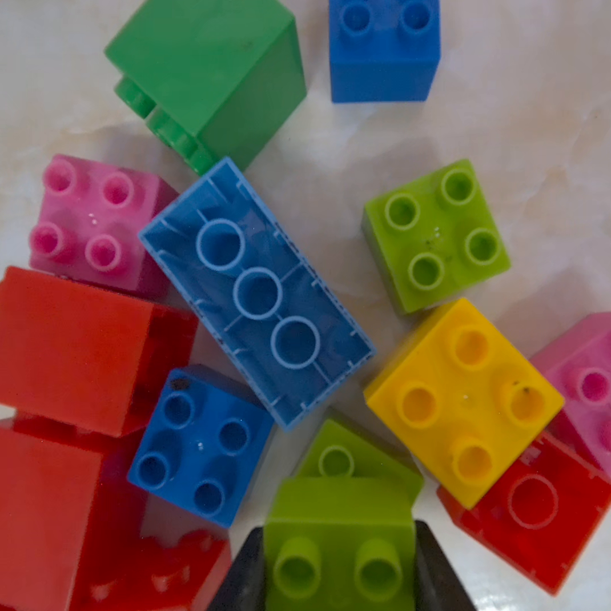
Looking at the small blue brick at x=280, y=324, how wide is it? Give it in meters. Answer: 0.031
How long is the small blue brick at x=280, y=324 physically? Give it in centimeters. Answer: 6.3
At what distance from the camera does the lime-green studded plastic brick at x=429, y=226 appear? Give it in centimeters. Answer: 10.5
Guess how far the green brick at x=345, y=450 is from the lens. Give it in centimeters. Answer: 10.7
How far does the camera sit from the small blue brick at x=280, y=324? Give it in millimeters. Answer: 100
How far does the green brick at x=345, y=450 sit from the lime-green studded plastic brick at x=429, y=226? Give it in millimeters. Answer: 62
